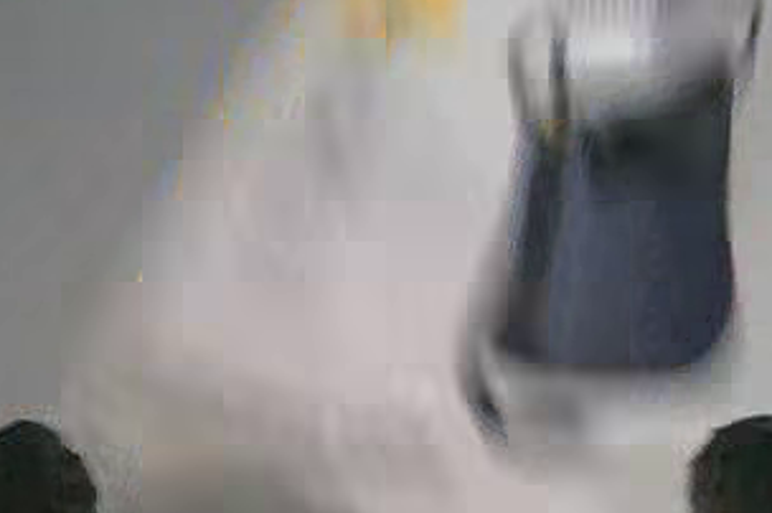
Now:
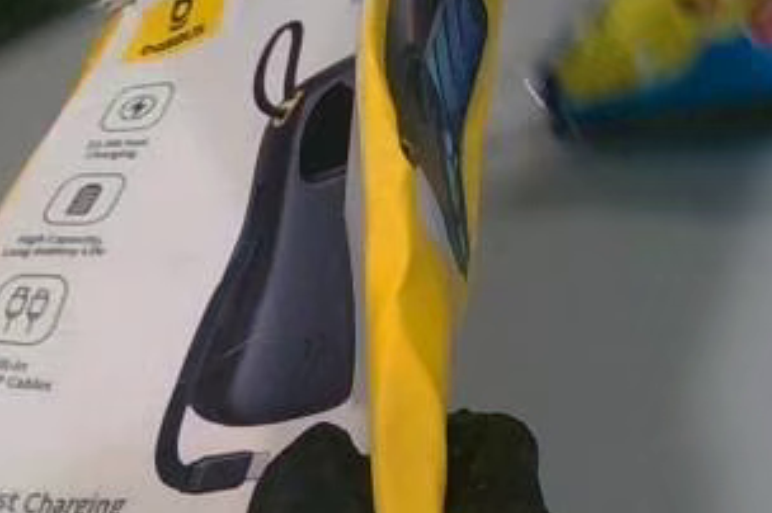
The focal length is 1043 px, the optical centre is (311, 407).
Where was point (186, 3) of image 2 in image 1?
moved
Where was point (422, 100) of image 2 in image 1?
on the gripper
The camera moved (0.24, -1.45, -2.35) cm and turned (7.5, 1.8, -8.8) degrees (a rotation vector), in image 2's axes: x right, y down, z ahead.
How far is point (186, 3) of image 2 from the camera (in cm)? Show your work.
Same point in image 1: it moved, so can't triangulate
Depth ~ 18.8 cm
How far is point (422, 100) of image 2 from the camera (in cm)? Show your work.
Same point in image 1: it moves with the camera, so can't triangulate
Depth ~ 10.5 cm
